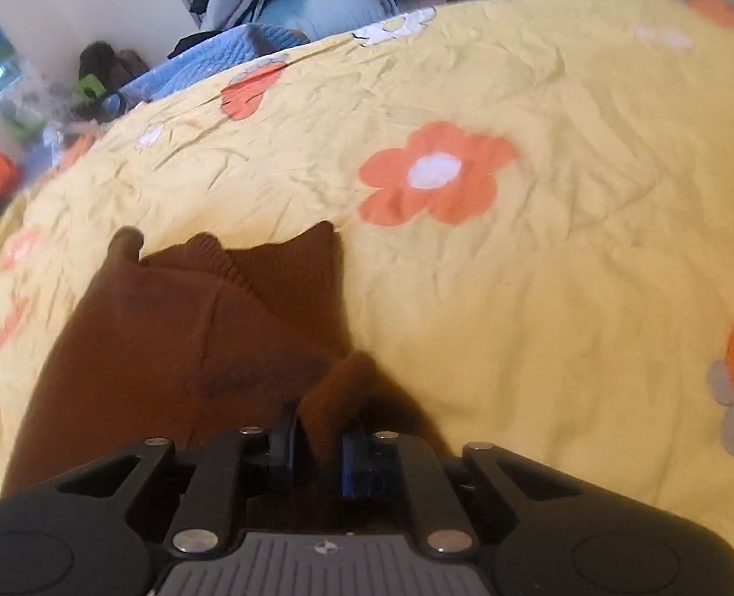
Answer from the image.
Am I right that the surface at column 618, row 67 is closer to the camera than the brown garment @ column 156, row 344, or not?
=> Nope.
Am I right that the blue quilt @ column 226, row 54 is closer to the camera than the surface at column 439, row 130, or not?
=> Nope.
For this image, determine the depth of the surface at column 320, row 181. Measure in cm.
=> ~27.5 cm.
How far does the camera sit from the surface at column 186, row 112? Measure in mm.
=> ~499 mm.
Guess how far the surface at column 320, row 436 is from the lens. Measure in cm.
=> ~12.3 cm.
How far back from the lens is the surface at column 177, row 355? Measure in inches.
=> ~7.0 in.
